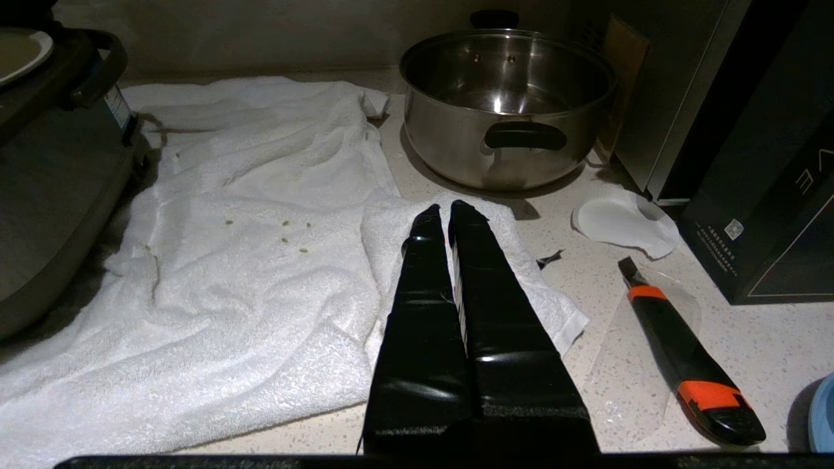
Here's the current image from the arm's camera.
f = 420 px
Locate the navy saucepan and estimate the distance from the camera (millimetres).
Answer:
Can't see any navy saucepan
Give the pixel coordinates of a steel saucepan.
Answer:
508,98
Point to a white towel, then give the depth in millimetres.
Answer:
260,260, 420 millimetres
